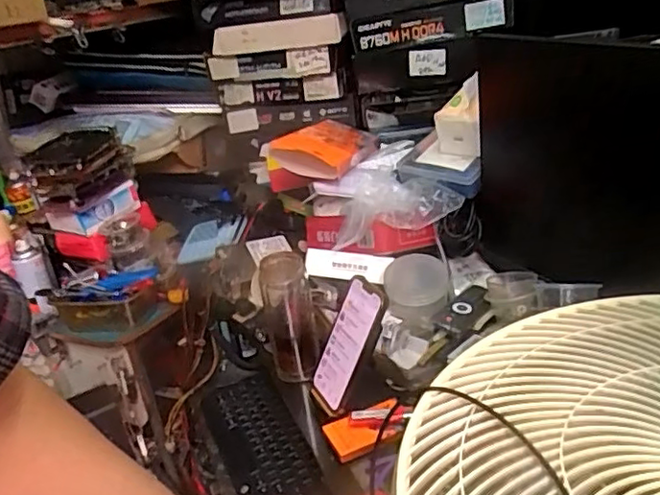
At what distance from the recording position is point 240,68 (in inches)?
46.33

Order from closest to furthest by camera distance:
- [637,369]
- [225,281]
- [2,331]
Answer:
[2,331], [637,369], [225,281]

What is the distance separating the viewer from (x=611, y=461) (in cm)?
35.9

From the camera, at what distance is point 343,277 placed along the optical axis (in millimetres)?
899

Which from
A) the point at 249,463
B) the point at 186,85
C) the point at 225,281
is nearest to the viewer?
the point at 249,463

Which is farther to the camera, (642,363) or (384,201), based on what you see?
(384,201)

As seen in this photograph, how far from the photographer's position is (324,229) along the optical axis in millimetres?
958

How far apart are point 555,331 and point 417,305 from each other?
34.0cm

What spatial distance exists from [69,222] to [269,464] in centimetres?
59.5

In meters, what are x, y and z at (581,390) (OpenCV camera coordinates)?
(0.172, 0.098, 0.418)

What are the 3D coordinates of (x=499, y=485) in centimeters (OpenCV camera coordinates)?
(9.8, 13.8, 35.5)

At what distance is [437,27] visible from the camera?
1.011m

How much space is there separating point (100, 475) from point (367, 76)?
2.954 ft

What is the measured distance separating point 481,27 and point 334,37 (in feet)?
0.823

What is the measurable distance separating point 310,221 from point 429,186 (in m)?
0.210

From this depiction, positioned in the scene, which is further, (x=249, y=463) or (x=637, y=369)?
(x=249, y=463)

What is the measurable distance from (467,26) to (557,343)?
69.6 centimetres

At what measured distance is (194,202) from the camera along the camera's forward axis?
4.354 feet

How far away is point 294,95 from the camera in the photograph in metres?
1.181

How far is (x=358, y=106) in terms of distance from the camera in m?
1.145

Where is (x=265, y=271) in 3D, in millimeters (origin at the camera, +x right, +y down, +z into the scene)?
(-85, 32, 803)

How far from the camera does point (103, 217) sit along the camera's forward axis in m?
1.159

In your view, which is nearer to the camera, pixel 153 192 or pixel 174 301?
pixel 174 301
